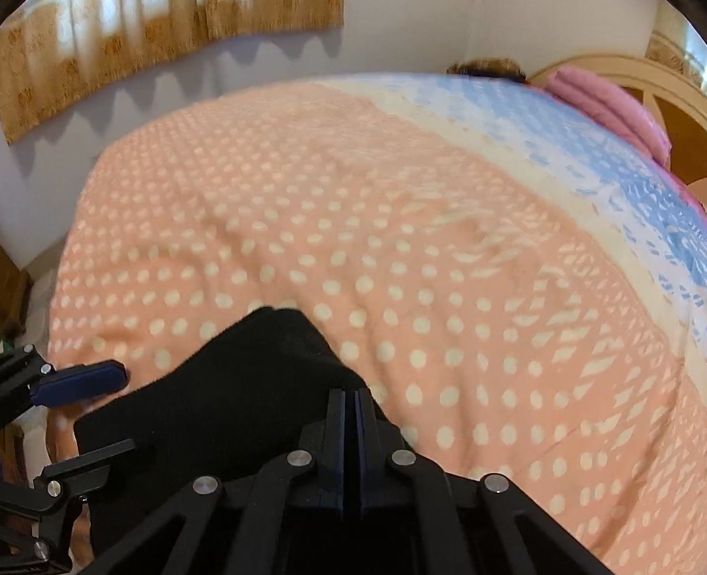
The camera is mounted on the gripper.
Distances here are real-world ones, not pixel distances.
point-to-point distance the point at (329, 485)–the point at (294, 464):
1.1 cm.
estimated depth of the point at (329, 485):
6.5 cm.
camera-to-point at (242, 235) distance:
18.3 cm.
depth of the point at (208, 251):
17.8 cm.
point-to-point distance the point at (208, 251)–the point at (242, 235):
2.5 cm.
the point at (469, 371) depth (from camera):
13.8 cm.
